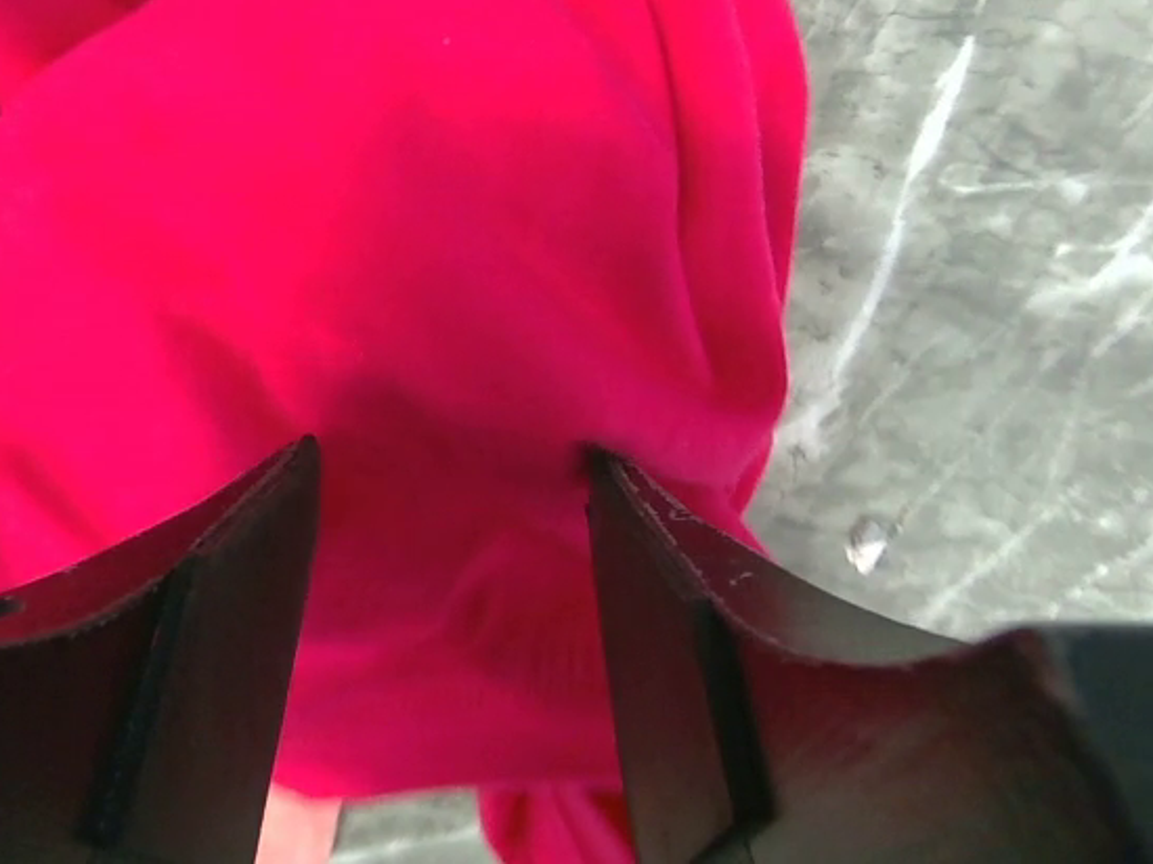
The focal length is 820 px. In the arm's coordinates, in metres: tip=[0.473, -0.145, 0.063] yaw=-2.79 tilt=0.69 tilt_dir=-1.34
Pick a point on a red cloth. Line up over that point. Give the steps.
Red cloth: at (401, 160)
Spot straight below the gripper: (452, 463)
Gap right in the image: about -0.008 m
Gap up in the image: about 0.053 m
Image right, in the arm's axes = (cos(yaw), sin(yaw)) = (cos(-2.79), sin(-2.79)) = (-0.939, -0.344)
Image up, in the arm's axes = (-sin(yaw), cos(yaw)) = (0.344, -0.939)
Move = gap right * image right + gap up * image up = -0.008 * (-0.939, -0.344) + 0.053 * (0.344, -0.939) = (0.026, -0.047) m
Goal = tip + move = (0.473, -0.145) + (0.026, -0.047) = (0.499, -0.192) m
Length of the move = sqrt(0.026^2 + (-0.047)^2) = 0.054 m
Lined up before the move (within 0.02 m)? 0.054 >= 0.02, so no
